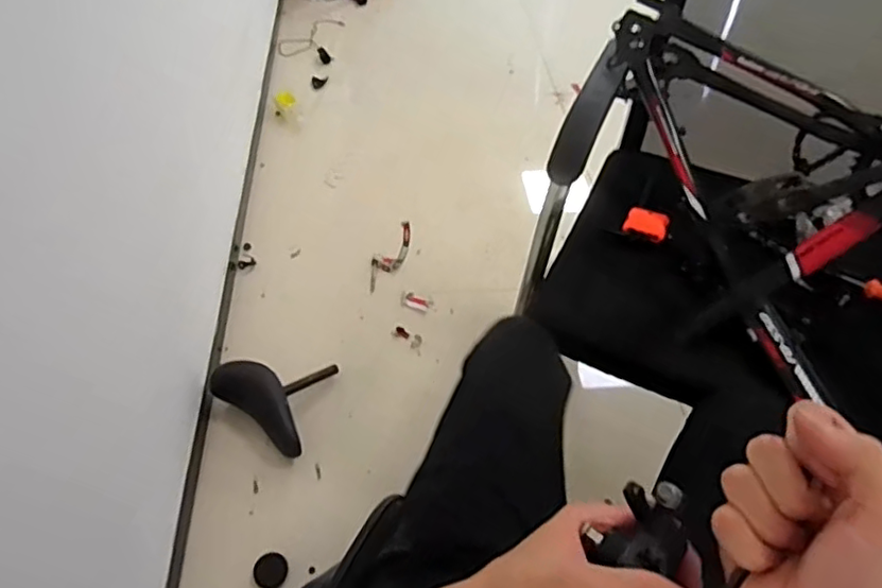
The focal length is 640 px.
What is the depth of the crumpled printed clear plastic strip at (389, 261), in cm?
154.4
